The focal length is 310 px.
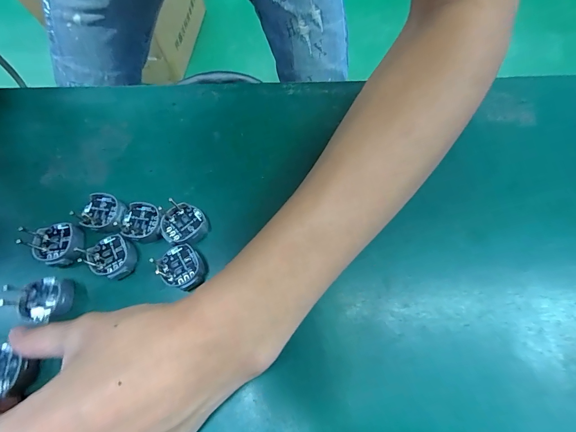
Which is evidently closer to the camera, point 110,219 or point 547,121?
point 110,219

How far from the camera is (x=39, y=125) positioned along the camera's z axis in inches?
9.93

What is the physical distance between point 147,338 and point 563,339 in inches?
9.09

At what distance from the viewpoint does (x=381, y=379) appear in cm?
18.0

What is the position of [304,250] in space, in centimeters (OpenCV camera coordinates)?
(0.8, 1.7, 15.6)

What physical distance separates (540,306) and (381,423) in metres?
0.119

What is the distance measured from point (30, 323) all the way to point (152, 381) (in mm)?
107

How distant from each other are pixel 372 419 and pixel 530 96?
0.259m

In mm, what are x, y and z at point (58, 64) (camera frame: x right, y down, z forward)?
(-337, -223, 459)

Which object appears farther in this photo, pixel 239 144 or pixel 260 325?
pixel 239 144

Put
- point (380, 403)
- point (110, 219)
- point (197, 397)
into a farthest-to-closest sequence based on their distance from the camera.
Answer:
point (110, 219), point (380, 403), point (197, 397)

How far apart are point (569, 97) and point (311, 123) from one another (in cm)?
20.3

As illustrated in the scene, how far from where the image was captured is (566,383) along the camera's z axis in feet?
0.571

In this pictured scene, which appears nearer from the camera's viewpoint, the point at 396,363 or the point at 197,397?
the point at 197,397

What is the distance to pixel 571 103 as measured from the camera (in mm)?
242

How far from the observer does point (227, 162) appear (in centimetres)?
23.3

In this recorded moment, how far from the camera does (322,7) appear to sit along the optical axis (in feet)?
1.479

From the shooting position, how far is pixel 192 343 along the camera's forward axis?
0.144m

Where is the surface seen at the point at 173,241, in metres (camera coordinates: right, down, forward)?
(-0.075, 0.016, 0.205)

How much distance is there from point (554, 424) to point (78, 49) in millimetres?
624

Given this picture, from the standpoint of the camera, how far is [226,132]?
242 millimetres

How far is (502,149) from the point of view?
232 mm

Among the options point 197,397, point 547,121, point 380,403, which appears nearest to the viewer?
point 197,397
